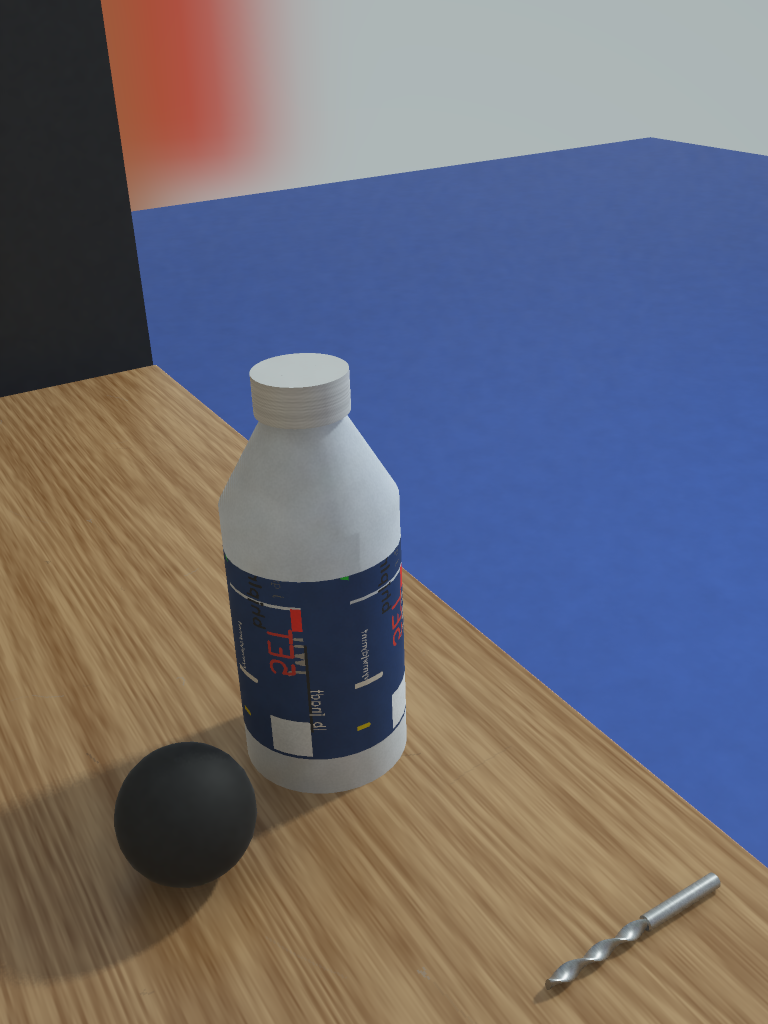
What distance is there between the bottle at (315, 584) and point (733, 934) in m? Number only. 0.157
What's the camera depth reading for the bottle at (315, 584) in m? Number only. 0.317
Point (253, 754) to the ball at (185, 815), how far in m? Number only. 0.068
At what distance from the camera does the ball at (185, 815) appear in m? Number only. 0.299
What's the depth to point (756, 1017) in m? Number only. 0.276
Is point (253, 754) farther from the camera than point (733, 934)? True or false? True.
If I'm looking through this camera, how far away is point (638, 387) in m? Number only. 2.616
